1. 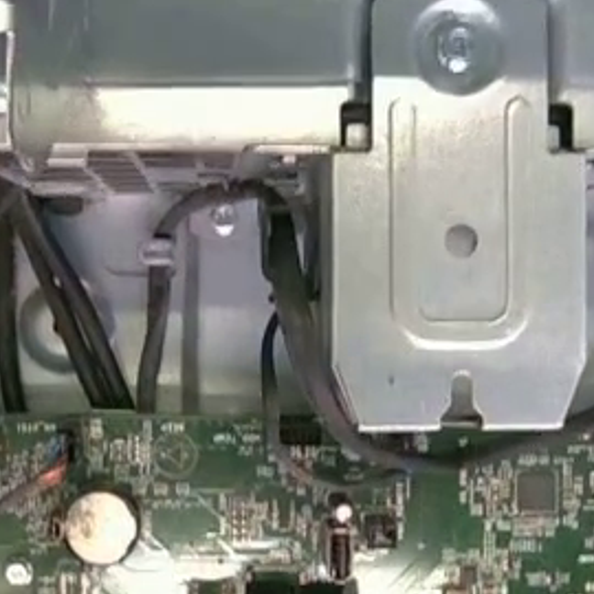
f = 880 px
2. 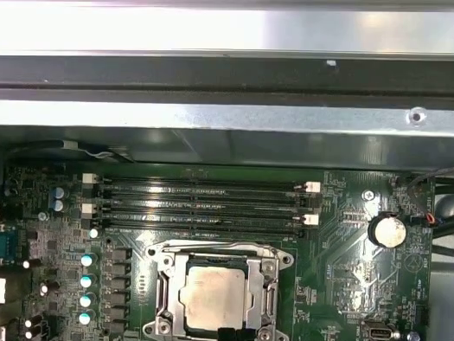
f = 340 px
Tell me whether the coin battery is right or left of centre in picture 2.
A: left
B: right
B
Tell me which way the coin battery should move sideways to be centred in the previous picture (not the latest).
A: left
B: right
B
